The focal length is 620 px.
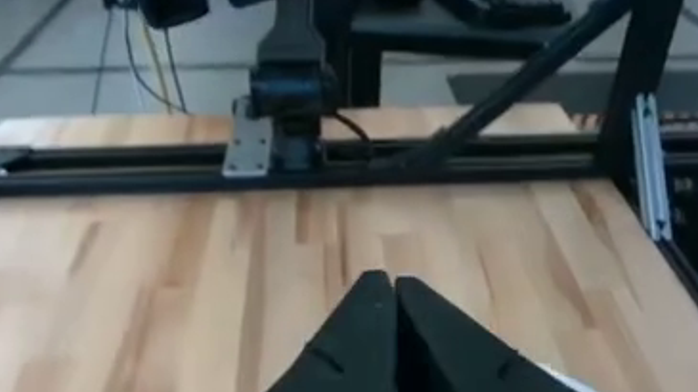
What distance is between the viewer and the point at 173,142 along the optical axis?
2.522ft

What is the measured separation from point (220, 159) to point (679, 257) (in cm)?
49.7

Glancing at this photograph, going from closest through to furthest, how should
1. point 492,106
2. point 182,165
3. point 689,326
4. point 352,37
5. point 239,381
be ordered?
point 239,381
point 689,326
point 492,106
point 182,165
point 352,37

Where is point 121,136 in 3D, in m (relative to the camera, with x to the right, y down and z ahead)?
(-0.288, -0.075, 0.779)

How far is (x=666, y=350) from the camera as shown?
51.4 centimetres

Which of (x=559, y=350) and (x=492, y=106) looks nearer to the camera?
(x=559, y=350)

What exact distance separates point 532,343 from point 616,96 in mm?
296

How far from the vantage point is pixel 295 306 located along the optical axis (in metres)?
0.554

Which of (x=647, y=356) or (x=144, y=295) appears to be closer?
(x=647, y=356)

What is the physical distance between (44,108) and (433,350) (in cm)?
279.5

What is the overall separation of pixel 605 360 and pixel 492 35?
21.46 inches

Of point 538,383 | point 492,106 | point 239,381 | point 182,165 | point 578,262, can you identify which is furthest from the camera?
point 182,165

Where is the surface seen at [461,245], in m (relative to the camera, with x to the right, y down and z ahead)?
(0.112, 0.050, 0.621)

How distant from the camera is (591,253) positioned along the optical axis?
0.610 metres

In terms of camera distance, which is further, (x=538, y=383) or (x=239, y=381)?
(x=239, y=381)

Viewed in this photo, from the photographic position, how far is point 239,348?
51.6 centimetres

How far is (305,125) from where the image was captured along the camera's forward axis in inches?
26.13

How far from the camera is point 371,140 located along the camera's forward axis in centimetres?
74.1

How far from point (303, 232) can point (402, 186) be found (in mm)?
133

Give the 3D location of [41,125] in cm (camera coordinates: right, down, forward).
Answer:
(-40.3, -9.3, 80.1)

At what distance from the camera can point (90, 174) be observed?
0.696 m

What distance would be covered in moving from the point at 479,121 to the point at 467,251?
5.62 inches

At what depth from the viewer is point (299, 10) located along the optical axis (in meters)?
0.659
